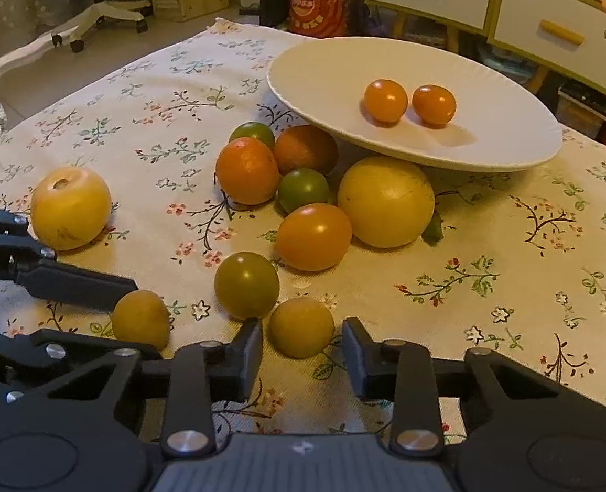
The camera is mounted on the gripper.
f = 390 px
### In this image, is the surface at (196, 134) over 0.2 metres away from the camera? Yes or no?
Yes.

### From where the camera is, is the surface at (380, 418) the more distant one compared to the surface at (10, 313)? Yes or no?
No.

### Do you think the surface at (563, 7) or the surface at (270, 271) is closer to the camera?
surface at (270, 271)

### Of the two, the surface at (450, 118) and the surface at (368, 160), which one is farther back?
surface at (450, 118)

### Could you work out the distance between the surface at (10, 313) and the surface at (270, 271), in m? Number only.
0.145

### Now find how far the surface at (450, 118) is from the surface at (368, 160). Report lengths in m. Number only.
0.113

